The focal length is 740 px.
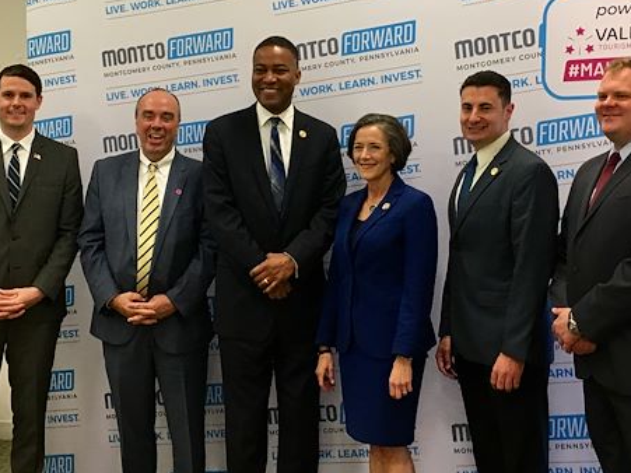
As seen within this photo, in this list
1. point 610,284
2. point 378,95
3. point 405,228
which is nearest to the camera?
point 610,284

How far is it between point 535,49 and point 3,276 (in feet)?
7.65

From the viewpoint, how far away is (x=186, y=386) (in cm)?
295

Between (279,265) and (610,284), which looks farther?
(279,265)

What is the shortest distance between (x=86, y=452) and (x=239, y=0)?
2.21 metres

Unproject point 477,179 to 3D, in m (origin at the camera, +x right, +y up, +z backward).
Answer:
(0.56, 0.20, -2.68)

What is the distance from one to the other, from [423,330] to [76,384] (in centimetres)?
174

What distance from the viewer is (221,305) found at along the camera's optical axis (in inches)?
114

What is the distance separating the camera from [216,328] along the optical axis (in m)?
2.91

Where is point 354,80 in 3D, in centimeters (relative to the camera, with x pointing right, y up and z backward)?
(17, 67, -325)

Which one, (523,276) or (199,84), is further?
(199,84)

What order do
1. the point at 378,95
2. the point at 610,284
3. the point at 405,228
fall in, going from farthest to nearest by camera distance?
the point at 378,95 → the point at 405,228 → the point at 610,284

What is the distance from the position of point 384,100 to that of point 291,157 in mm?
586

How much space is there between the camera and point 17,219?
2898mm

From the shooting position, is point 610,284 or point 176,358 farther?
point 176,358

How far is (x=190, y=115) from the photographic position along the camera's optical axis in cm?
338

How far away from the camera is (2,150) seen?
9.69 feet

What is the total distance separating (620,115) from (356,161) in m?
0.87

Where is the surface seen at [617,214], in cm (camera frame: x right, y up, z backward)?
(89, 6, -232)

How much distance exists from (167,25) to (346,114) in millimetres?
926

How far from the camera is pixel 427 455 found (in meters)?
3.24

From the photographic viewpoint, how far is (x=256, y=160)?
288 centimetres

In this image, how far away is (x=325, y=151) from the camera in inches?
114
